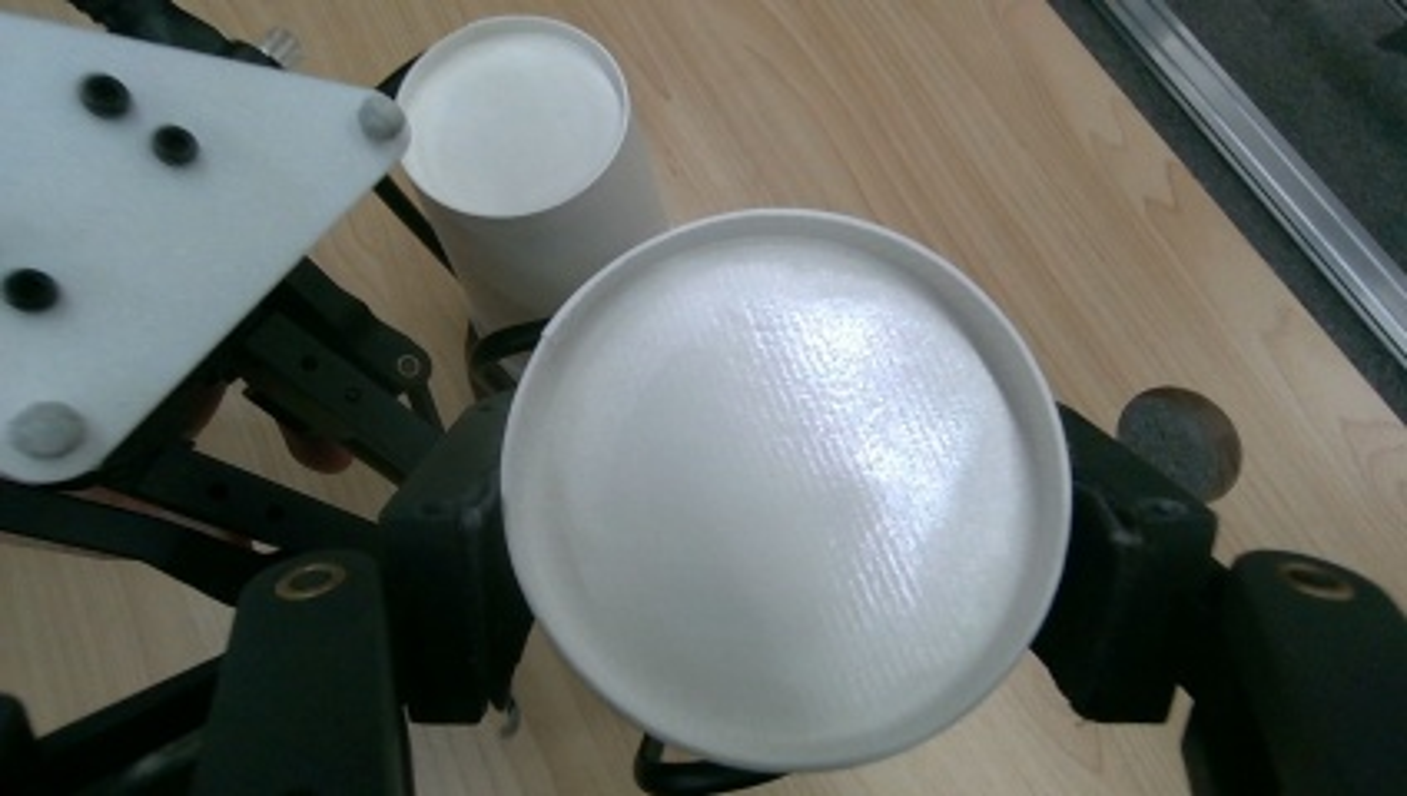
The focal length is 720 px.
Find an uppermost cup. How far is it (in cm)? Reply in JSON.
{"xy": [791, 482], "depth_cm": 7.4}
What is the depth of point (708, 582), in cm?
7.2
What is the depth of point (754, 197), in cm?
32.4
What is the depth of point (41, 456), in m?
0.069
